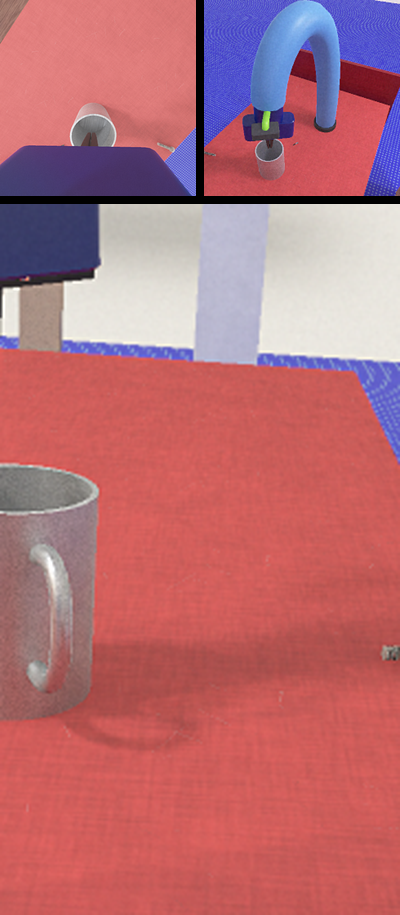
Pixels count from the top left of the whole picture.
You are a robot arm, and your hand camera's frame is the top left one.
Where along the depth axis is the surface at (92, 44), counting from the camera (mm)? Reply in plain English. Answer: From the lens, the surface at (92, 44) is about 270 millimeters away.
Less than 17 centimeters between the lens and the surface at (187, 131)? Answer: no
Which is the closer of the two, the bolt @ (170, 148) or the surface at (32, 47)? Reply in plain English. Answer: Weighing the bolt @ (170, 148) against the surface at (32, 47) for camera distance, the nearer is the surface at (32, 47).
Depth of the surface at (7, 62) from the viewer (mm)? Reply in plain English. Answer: The distance from the camera to the surface at (7, 62) is 266 millimeters.
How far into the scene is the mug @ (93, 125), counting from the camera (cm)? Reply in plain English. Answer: The distance from the camera to the mug @ (93, 125) is 29.8 centimeters.
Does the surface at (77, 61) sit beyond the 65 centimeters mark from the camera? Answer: no
